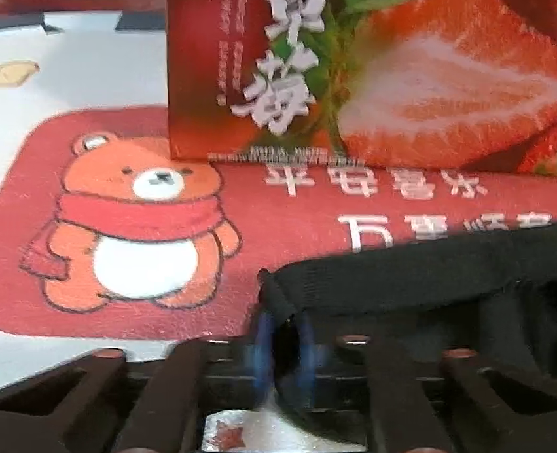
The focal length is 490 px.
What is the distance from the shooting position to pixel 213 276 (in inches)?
8.08

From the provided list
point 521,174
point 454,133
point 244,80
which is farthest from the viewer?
point 521,174

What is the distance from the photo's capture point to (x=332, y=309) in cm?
15.0

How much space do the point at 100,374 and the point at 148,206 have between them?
0.513 feet

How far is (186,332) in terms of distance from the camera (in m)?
0.182

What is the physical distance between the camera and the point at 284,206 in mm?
245

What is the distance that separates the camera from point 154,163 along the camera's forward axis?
26.0cm

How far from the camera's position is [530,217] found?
0.260 meters

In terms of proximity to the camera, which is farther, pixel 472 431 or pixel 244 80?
pixel 244 80

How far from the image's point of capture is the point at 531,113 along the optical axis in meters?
0.257

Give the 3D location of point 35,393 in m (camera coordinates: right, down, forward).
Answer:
(-0.044, 0.031, 0.078)

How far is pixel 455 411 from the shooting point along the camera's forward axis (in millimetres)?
81

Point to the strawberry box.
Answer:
[408,65]

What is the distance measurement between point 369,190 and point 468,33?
10.0cm

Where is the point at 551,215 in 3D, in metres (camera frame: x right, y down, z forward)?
(0.166, -0.005, 0.264)

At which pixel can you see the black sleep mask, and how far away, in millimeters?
(474,283), 160 millimeters

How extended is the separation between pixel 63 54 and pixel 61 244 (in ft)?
0.763

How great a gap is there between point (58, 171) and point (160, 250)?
8.6 centimetres

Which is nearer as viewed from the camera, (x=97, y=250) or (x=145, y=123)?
(x=97, y=250)
